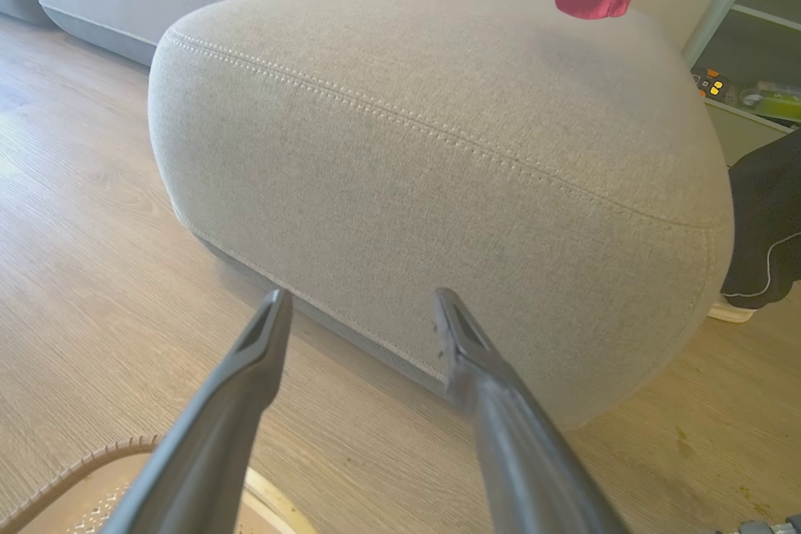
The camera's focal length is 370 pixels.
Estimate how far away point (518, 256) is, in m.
0.25
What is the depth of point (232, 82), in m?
0.32
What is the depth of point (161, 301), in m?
0.52
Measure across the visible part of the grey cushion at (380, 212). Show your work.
Actual size ≈ 54.1 cm
Endpoints: (176, 212), (731, 212)
Size in pixels = 731 − 176 = 555 px
